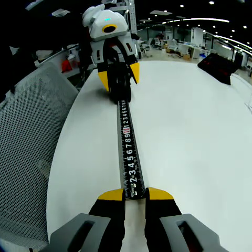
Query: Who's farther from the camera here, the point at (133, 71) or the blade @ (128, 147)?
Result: the point at (133, 71)
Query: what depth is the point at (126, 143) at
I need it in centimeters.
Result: 16.1 centimeters
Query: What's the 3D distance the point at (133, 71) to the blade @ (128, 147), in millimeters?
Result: 174 millimeters
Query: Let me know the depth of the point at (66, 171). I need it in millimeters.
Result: 146 millimeters
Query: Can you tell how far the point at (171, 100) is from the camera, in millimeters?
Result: 238 millimeters
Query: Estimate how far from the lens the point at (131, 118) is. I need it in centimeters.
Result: 21.0 centimeters
